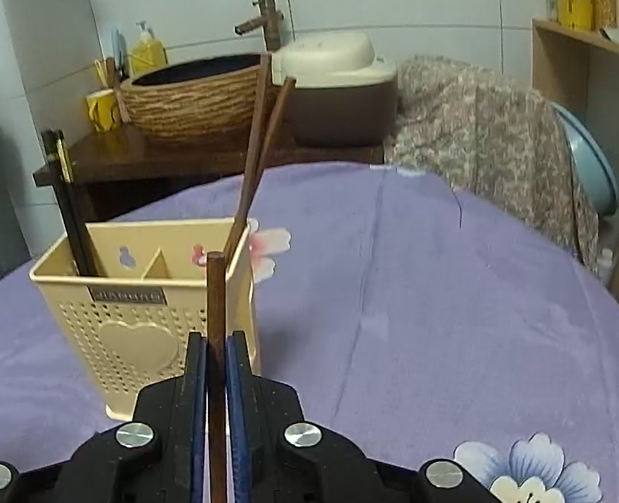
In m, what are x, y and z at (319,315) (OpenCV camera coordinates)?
(0.010, 0.063, 0.449)

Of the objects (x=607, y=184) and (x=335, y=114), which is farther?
(x=607, y=184)

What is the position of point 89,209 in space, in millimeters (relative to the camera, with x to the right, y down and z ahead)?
(-520, -100, 995)

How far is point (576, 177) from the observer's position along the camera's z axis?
0.842 meters

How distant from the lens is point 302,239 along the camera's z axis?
0.565m

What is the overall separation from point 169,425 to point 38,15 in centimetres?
121.3

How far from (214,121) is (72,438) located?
71.3 cm

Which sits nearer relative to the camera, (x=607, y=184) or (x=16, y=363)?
(x=16, y=363)

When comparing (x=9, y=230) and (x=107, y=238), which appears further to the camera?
(x=9, y=230)

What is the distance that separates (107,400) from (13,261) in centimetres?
97.8

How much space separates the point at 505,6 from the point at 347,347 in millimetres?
1132

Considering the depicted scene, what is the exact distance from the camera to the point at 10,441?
0.314m

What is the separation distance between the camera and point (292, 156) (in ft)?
2.810

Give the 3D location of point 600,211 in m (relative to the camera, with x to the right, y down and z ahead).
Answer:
(0.732, -0.086, 0.970)

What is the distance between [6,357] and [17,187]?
0.816m

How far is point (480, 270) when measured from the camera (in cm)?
48.1

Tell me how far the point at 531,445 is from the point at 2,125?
1.218 meters

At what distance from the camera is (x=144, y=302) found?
0.861ft

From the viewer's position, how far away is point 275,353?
0.410 m

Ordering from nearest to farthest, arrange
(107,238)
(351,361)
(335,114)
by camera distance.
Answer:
(107,238), (351,361), (335,114)

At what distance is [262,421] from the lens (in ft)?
0.282

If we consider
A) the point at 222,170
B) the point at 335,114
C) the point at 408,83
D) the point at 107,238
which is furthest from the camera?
the point at 408,83

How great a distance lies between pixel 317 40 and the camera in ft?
2.716
